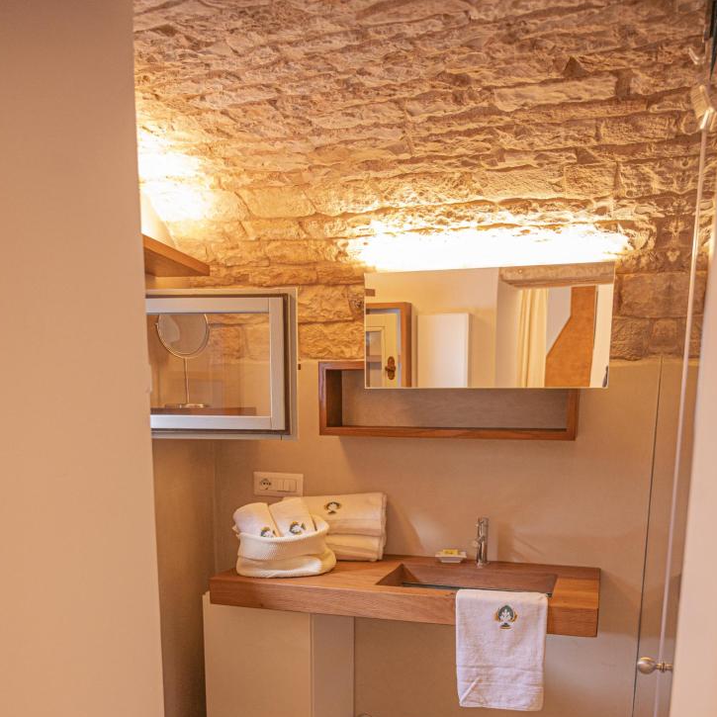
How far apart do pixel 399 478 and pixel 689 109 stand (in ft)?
5.31

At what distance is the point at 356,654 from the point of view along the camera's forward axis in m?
2.59

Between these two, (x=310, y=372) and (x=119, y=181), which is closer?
(x=119, y=181)

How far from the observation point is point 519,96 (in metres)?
1.71

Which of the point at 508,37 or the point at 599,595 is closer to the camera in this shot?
the point at 508,37

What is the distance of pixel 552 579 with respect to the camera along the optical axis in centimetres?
223

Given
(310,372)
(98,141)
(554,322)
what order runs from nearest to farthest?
(98,141), (554,322), (310,372)

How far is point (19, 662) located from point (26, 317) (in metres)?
0.47

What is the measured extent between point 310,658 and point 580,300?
1542mm

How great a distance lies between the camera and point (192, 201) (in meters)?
2.30

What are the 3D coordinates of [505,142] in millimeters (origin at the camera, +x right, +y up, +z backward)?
(442, 646, -1897)

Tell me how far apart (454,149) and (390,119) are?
0.76ft

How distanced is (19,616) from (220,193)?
66.5 inches

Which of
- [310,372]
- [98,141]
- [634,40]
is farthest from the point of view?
[310,372]

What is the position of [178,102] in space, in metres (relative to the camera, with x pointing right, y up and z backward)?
(-0.51, 0.72, -1.77)

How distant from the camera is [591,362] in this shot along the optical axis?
2.12 m

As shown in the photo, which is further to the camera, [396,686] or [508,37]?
[396,686]

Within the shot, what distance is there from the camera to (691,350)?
3.30 ft

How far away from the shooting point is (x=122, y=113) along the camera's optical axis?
3.52 ft

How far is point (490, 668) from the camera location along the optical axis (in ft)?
6.63

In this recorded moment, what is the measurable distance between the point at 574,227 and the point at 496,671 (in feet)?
4.84

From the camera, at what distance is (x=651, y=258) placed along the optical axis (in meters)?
2.03

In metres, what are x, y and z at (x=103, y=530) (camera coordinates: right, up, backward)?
(-0.41, -0.28, -1.02)
